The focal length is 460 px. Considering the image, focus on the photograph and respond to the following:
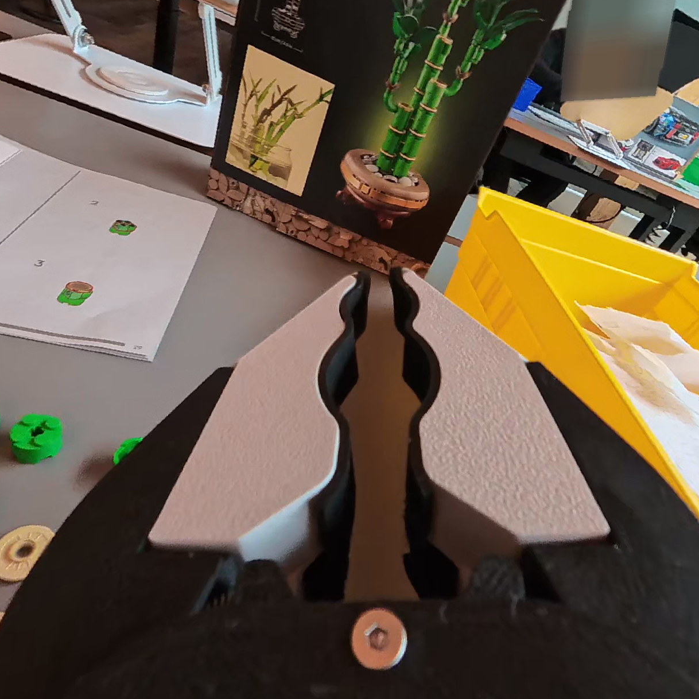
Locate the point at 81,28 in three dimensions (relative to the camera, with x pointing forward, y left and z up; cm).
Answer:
(47.4, 27.0, 33.1)

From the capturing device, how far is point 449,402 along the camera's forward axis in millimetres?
86

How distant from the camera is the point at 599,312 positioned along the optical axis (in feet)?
1.006

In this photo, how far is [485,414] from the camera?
8.3 cm

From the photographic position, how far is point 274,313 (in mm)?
301

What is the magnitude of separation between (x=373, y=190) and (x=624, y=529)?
1.024 feet

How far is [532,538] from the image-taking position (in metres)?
0.064

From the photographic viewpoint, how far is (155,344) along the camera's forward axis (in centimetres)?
25.0

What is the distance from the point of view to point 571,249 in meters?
0.342

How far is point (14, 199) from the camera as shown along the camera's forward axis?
29.6cm

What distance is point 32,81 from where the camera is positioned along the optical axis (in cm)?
41.7

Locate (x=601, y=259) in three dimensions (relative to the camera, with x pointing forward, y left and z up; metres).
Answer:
(0.350, -0.204, 0.074)

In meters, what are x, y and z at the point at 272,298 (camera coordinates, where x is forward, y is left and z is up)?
(0.312, 0.049, 0.036)

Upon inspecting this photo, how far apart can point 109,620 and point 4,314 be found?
22.6 cm
